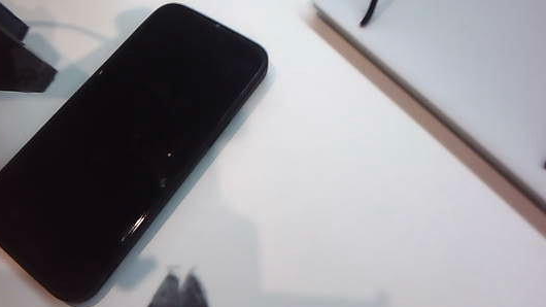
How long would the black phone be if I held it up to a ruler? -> 16cm
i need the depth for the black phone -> 23cm
